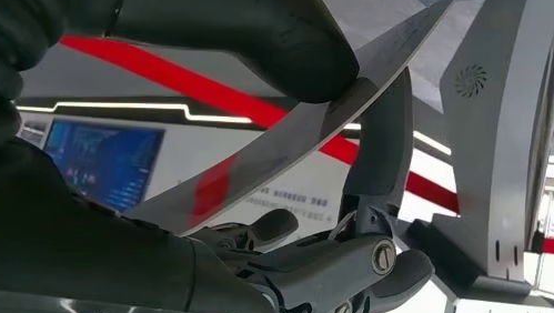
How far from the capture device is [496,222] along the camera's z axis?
42.64 inches

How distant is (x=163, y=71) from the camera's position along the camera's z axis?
70.4 cm

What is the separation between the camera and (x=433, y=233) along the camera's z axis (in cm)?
113.9

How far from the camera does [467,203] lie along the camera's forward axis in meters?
1.11

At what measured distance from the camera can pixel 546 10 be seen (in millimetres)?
1197

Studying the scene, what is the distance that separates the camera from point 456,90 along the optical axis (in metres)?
1.21

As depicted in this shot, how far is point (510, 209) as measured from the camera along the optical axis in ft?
3.72

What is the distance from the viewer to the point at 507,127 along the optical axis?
44.25 inches

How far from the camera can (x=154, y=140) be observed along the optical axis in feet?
18.30
